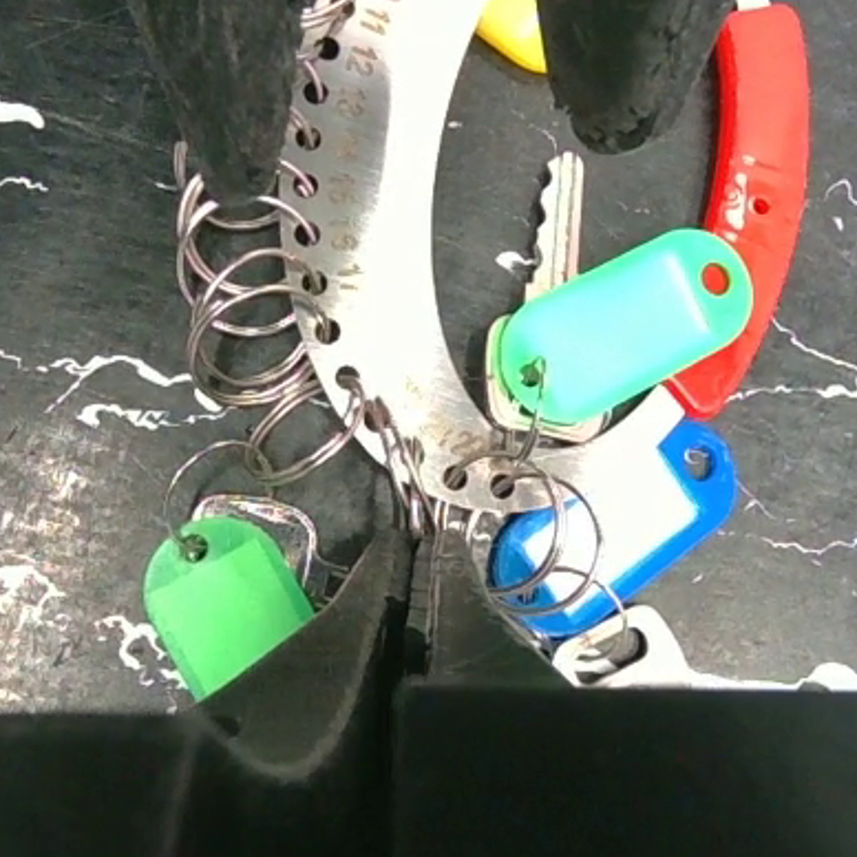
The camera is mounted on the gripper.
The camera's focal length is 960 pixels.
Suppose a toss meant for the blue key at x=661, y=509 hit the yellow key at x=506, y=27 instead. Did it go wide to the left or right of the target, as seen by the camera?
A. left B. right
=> A. left
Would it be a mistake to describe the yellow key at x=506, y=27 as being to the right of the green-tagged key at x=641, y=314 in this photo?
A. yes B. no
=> A. yes
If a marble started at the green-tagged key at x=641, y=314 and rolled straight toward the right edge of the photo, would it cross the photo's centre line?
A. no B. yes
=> A. no
